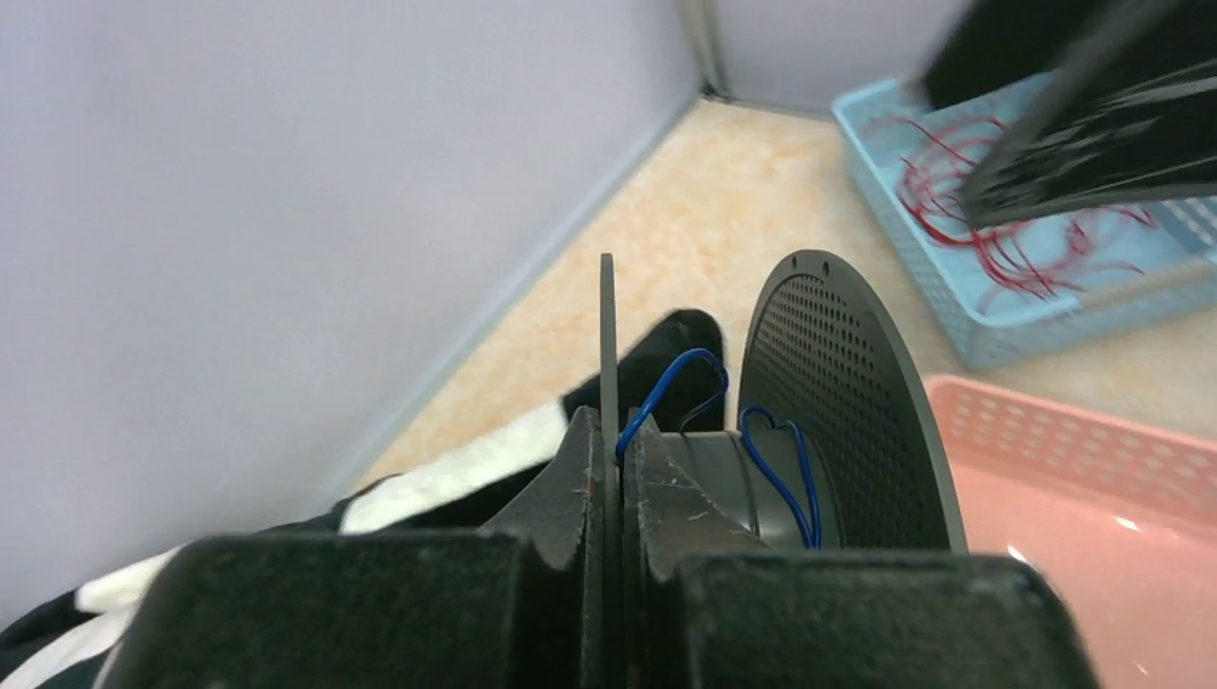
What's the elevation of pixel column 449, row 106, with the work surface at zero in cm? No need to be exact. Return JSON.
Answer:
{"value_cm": 20}
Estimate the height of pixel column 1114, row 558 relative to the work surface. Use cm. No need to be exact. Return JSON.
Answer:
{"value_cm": 0}
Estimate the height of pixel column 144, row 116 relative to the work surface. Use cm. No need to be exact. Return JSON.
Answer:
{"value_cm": 35}
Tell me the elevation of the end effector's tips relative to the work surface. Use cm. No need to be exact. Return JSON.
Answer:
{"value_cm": 35}
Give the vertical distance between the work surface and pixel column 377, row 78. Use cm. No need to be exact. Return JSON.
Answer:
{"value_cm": 26}
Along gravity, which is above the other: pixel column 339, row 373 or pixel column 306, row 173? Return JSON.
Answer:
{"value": "pixel column 306, row 173"}
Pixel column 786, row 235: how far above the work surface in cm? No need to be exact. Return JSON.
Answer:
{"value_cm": 0}
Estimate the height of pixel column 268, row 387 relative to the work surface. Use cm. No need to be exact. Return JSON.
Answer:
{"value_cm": 12}
